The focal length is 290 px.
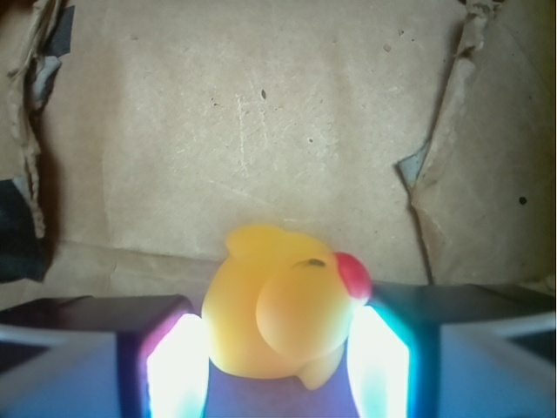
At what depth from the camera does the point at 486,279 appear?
7.5 centimetres

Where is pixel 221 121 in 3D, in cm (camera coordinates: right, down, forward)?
(-1.1, -2.4, 7.6)

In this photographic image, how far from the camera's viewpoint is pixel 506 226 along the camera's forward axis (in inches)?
2.92

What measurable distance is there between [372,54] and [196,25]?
0.158 feet

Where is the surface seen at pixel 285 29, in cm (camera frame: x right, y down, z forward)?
(0.5, -4.9, 7.5)

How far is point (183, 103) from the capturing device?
7.5 cm

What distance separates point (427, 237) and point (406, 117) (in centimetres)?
3.3

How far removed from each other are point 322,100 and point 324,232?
35 mm

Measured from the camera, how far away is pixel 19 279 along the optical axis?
75 mm

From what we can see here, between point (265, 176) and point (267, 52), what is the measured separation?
1.30 inches

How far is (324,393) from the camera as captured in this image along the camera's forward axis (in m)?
0.077

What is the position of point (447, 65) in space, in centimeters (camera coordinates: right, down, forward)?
(5.0, -4.1, 7.4)

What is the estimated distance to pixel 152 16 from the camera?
74 mm

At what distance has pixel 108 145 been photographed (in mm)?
76

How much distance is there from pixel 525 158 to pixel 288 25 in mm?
75

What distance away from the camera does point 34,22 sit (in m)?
0.069

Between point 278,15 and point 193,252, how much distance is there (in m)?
0.067

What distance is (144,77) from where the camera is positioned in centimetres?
7.5
